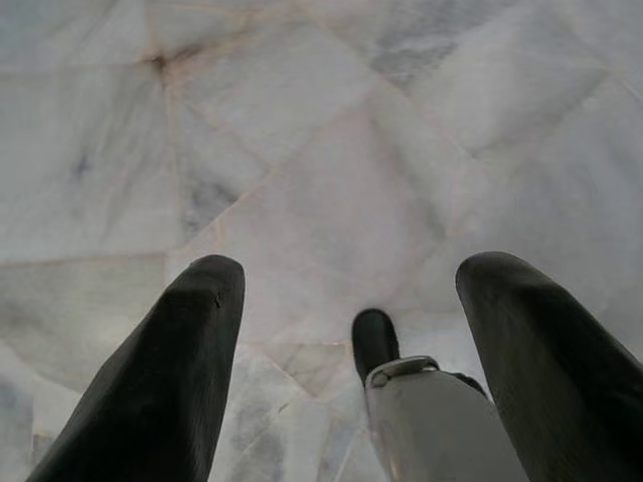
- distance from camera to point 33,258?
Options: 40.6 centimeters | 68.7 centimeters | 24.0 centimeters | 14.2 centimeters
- 68.7 centimeters
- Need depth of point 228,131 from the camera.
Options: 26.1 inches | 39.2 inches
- 26.1 inches
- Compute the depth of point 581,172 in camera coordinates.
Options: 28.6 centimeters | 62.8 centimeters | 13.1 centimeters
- 62.8 centimeters
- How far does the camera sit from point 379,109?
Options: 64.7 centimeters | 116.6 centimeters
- 64.7 centimeters
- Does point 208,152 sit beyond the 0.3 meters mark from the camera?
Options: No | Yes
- Yes
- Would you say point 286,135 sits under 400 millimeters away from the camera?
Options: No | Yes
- No
